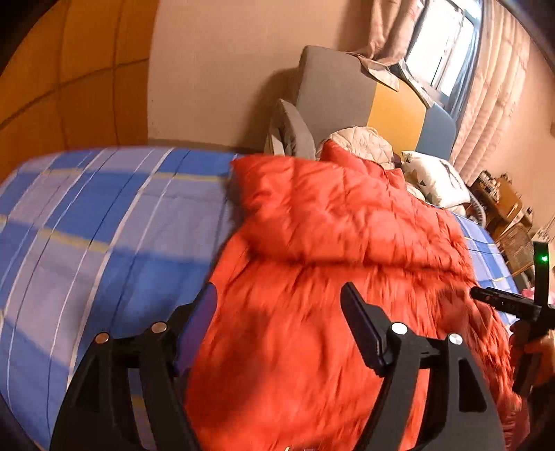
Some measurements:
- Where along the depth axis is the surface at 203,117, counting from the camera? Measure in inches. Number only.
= 47.1
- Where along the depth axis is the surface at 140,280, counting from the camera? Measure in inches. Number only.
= 7.5
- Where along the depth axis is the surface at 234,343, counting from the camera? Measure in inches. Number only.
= 5.8
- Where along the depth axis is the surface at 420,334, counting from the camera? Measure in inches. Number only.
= 6.9
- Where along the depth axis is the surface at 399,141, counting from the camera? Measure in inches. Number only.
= 38.7
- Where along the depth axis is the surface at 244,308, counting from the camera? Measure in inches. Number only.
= 6.7
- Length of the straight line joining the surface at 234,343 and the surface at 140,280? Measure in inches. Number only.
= 5.0
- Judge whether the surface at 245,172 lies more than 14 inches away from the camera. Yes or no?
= No
